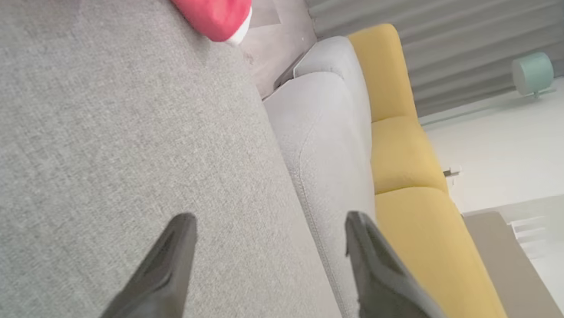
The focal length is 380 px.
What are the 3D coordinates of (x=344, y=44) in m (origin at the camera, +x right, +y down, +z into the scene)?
(0.380, -0.696, 2.386)

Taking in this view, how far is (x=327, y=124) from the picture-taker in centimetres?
93.0

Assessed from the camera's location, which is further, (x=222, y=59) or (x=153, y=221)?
(x=222, y=59)

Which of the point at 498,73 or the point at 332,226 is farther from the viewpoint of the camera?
the point at 498,73

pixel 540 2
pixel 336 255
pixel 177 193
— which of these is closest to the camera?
pixel 177 193

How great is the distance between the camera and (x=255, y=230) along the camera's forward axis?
27.6cm

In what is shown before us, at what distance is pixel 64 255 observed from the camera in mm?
133

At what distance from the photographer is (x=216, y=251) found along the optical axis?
0.721 feet

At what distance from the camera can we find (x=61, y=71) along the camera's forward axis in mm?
154

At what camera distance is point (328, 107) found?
1.043m

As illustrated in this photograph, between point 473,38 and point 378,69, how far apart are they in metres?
1.215

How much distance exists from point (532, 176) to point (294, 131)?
1.891 m

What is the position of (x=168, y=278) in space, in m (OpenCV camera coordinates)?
(-0.025, 0.026, 0.080)

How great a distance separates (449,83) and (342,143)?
306.5cm

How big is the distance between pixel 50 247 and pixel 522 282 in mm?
1678

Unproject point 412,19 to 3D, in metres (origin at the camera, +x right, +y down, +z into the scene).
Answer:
(1.154, -1.230, 3.469)

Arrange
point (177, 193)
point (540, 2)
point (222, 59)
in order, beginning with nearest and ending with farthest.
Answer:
point (177, 193) → point (222, 59) → point (540, 2)

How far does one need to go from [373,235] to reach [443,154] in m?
2.872

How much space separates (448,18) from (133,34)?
12.276 feet

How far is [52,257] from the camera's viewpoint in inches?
5.05

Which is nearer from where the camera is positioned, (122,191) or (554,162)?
(122,191)

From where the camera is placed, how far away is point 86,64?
16.8cm

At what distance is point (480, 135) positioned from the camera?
2832 mm
